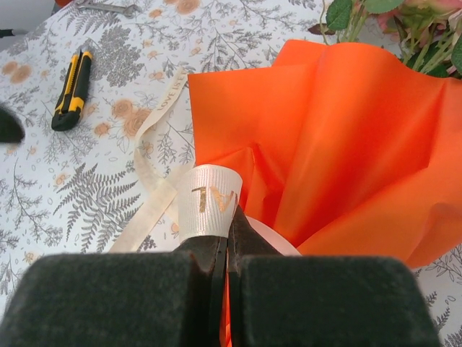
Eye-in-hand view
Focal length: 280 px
Question: L/R offset to the orange paper located at <341, 139> from the tips?
Answer: Right: 7.3 cm.

Question: Tell me whether the yellow-and-black utility knife located at <73, 97> or the cream ribbon located at <161, 202> is closer to the end effector's fingertips.
Answer: The cream ribbon.

Question: How far should the end effector advance along its axis to be level with the orange paper located at <341, 139>?
Answer: 5.6 cm.

